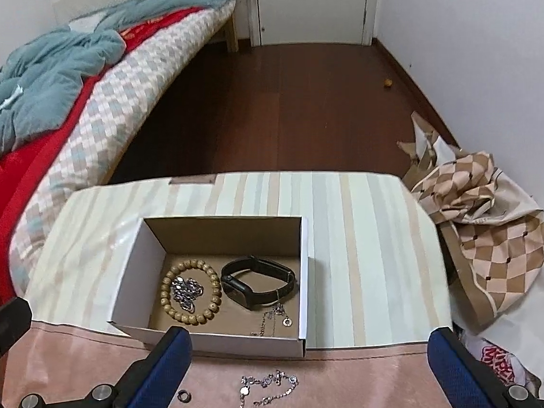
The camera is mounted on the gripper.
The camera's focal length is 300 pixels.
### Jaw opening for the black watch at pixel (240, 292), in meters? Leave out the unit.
0.076

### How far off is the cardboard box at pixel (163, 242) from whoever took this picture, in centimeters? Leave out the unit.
31.6

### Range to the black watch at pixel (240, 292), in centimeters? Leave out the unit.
28.0

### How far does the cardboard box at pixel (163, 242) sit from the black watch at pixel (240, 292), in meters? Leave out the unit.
0.120

